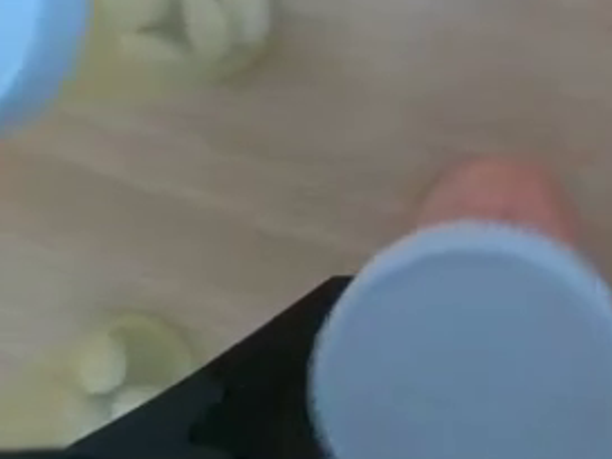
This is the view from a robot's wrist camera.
### Let me know the depth of the pink bottle at column 478, row 379.
3 inches

### Need depth of the point at column 523, row 455 from the camera.
3 inches

### Tell me the distance between the point at column 505, row 180 and the pink bottle at column 478, row 379.
2 inches

### What distance is the point at column 274, row 180 from the camera at?
5 inches

### In the actual world, the point at column 523, row 455 is how far from the point at column 245, row 200?
3 inches

